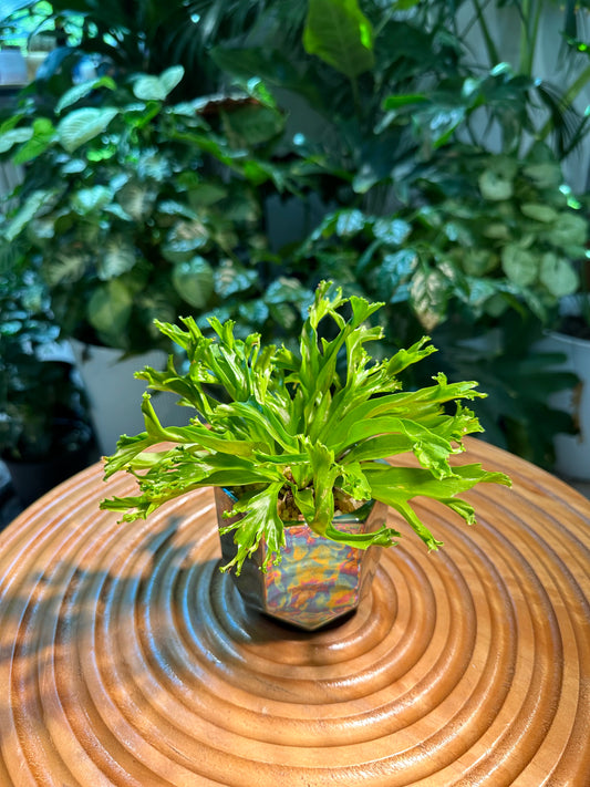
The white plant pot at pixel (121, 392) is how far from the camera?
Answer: 1383 mm.
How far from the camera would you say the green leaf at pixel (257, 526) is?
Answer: 546 mm.
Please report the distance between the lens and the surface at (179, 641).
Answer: 626 mm.
